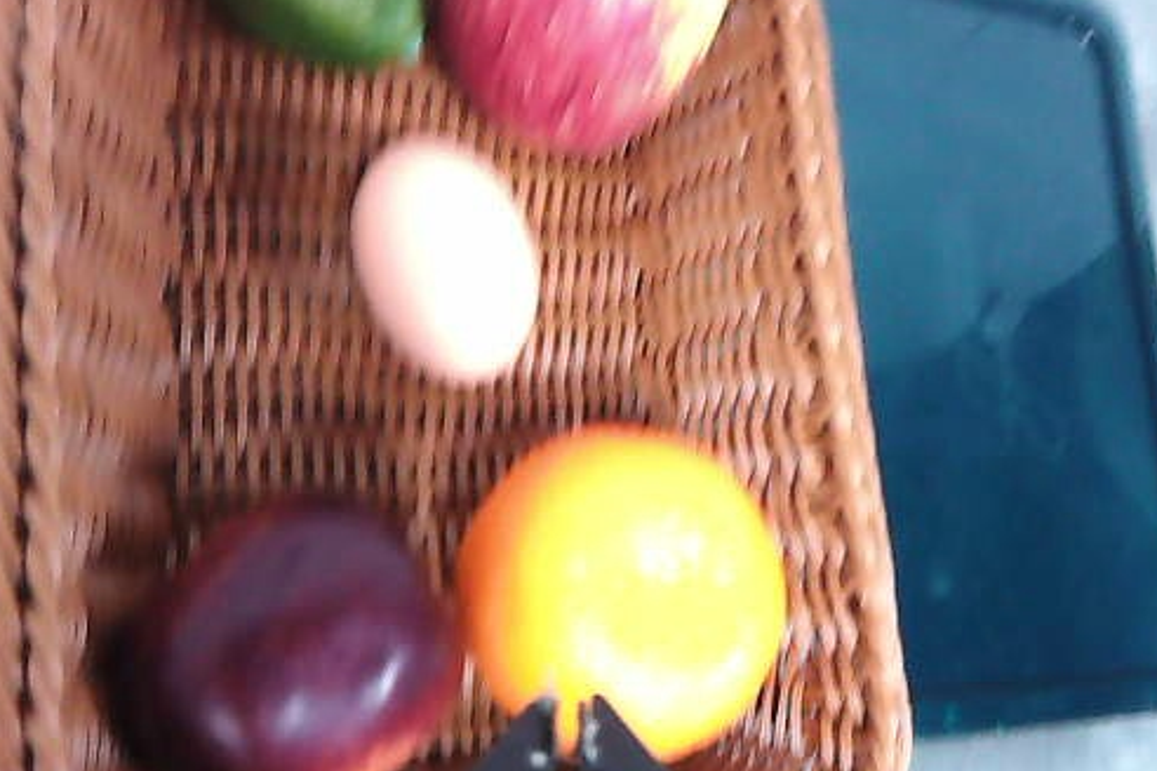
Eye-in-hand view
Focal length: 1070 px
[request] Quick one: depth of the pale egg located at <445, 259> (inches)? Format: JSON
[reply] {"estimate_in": 9.8}
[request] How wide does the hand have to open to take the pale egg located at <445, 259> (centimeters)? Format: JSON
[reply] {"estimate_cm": 4.3}
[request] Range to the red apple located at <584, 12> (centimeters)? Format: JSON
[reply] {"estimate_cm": 24.8}
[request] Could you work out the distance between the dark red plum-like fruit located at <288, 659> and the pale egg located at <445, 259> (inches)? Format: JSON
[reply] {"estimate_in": 4.0}
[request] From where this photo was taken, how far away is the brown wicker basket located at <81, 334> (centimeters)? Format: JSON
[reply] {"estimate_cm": 21.2}
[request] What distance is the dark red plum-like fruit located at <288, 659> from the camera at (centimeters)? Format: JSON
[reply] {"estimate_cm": 20.0}
